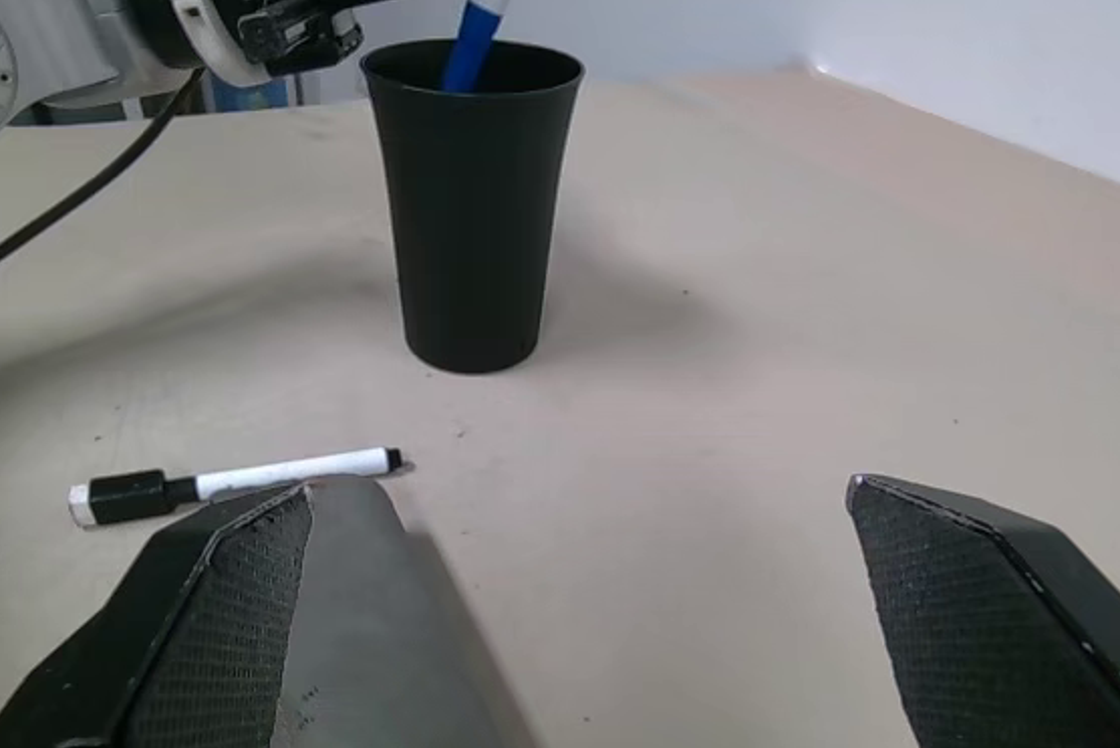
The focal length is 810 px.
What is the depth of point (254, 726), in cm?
8.1
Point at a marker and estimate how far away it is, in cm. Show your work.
Pixel: (117, 499)
Opposite edges: (69, 506), (402, 457)
Span in pixels = √((402 − 69)² + (506 − 457)²) = 337 px
Real span ≈ 11.0 cm
Distance from the camera = focal length × real span ÷ span in pixels = 810 × 11.0 ÷ 337 = 26.4 cm
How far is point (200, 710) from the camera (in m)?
0.069
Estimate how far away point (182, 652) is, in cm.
6.6
